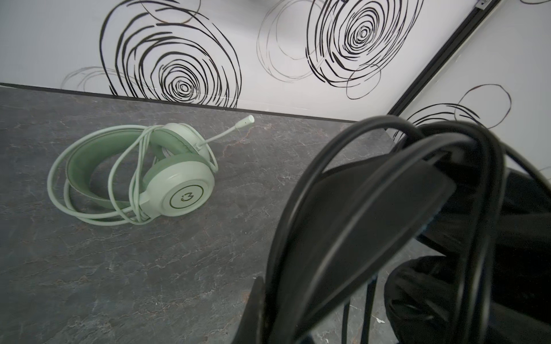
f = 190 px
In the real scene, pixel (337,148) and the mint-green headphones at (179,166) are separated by twenty-five centimetres, point to point.
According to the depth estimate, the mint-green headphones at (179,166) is twenty-seven centimetres from the camera.
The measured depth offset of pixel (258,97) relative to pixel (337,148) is fifty-one centimetres.
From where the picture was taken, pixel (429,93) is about sixty-seven centimetres away.
